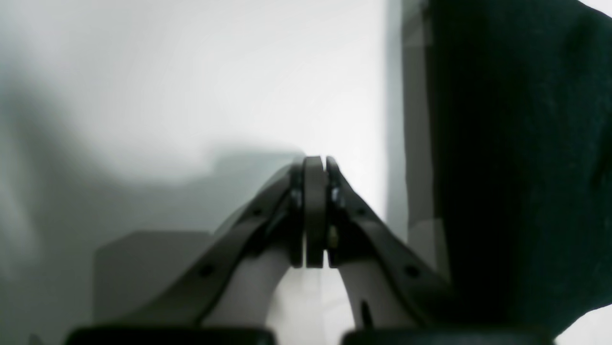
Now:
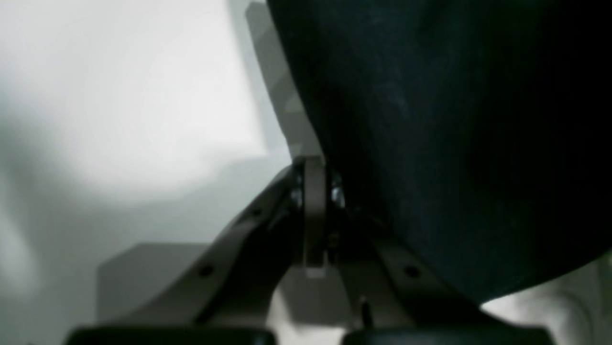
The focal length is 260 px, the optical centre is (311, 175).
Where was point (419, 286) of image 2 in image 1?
on the gripper
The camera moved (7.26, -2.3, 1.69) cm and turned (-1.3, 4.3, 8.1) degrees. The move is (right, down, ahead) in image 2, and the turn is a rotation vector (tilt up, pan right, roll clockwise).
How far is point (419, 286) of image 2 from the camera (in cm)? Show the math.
Match in image 1: it moves with the camera, so can't triangulate
Depth ≈ 5.9 cm
